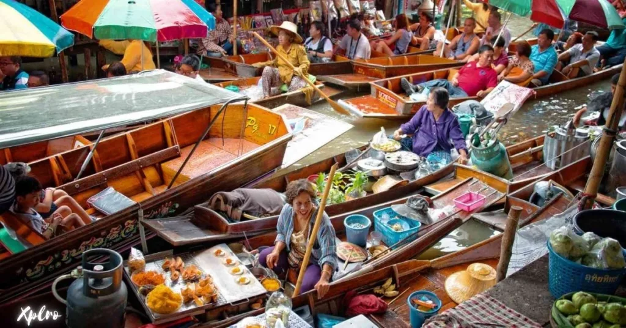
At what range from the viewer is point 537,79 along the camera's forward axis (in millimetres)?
10492

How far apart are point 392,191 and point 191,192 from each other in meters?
2.13

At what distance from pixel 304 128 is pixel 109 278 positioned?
463 cm

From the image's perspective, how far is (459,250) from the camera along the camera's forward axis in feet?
16.9

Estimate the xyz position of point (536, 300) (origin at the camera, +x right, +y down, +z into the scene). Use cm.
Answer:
(143, 87, 349)

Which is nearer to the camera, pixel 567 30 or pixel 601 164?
pixel 601 164

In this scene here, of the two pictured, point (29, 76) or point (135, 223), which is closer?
point (135, 223)

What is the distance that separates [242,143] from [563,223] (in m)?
3.74

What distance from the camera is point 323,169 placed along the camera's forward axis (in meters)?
6.59

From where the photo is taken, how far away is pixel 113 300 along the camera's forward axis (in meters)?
3.65

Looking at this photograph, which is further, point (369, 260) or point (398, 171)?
point (398, 171)

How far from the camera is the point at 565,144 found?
663 centimetres

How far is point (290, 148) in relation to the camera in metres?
7.37

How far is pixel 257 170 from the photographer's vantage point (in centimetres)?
618

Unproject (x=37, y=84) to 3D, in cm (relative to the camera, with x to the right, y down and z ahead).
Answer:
(-356, -102, 706)

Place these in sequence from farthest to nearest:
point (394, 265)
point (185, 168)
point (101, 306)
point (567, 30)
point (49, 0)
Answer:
point (567, 30), point (49, 0), point (185, 168), point (394, 265), point (101, 306)

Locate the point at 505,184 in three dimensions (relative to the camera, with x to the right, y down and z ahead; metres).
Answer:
(2.12, 0.23, 6.04)

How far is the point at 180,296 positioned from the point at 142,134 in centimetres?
291

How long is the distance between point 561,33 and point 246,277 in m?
12.5

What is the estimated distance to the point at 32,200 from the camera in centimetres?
440

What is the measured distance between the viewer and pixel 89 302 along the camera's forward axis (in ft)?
11.8

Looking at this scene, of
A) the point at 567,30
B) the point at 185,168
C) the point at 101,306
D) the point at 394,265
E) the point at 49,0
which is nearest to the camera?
the point at 101,306

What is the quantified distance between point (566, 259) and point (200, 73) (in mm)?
8488
